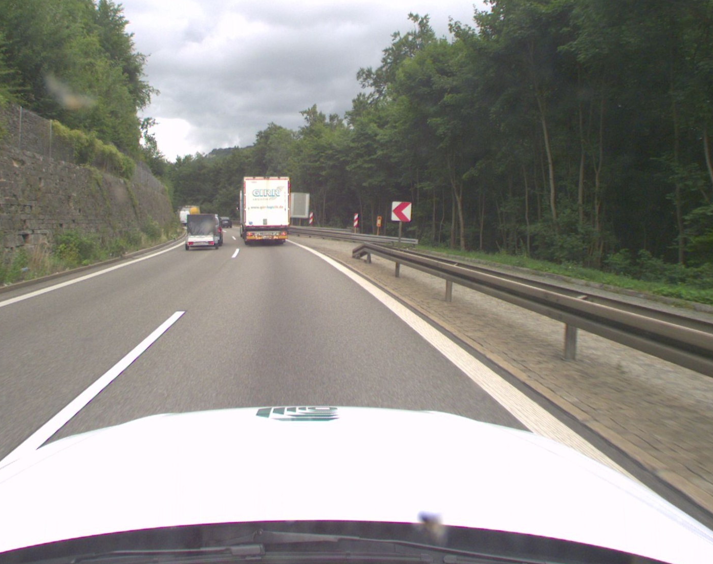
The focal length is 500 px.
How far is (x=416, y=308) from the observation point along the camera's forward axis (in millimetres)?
8607

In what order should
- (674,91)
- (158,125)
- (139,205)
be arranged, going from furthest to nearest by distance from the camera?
(158,125), (139,205), (674,91)

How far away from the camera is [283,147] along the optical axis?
6224 cm

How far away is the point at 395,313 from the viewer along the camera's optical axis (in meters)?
8.18

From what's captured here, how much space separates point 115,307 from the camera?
838 cm

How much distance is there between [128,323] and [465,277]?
5495mm

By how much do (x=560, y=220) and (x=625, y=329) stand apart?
19.4m

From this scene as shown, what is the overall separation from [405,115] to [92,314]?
27.8m

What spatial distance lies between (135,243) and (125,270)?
31.7 ft

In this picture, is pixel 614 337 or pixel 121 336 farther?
pixel 121 336

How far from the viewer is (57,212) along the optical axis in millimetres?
15758

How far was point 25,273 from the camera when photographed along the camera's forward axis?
12.1 metres

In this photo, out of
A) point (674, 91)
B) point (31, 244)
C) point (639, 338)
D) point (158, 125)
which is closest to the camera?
point (639, 338)

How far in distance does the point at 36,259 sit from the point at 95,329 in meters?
8.88

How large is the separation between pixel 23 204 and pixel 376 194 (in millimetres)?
46266

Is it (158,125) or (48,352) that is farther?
(158,125)

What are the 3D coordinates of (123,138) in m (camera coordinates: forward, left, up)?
(31.29, 16.06, 9.64)

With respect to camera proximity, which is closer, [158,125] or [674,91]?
[674,91]

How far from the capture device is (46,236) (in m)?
14.6

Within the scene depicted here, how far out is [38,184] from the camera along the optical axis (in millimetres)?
14725

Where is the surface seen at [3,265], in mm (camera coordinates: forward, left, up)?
(11572, 8991, 375)

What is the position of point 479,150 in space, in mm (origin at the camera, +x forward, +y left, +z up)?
(31377, -7436, 8140)

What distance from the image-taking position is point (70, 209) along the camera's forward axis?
17.3 meters
